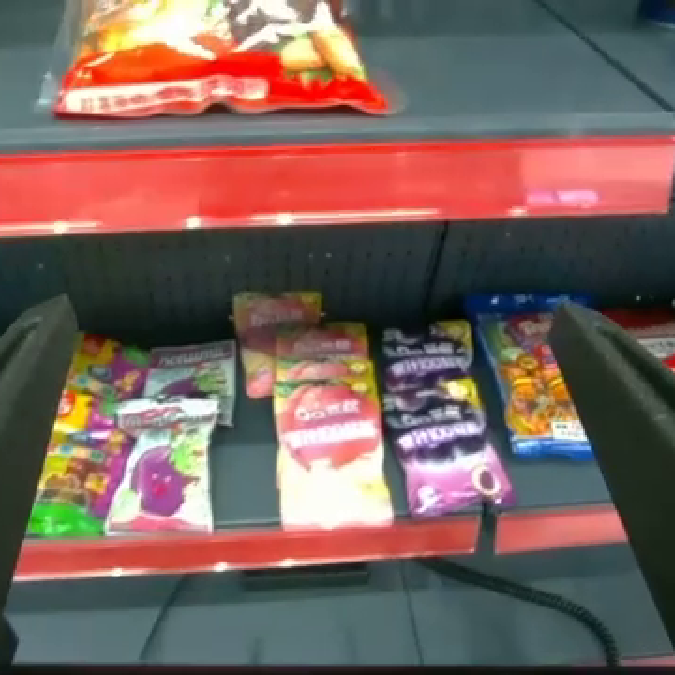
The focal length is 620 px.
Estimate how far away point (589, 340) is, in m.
0.112
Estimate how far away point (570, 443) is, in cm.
64.9
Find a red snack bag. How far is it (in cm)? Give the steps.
Pixel: (173, 55)
Endpoints: (74, 58), (359, 58)
Apparent size = 359 - 74 = 285 px
True size ≈ 15.2 cm
Depth = focal length * true size / apparent size = 620 * 15.2 / 285 = 33.1 cm
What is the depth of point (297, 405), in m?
0.669
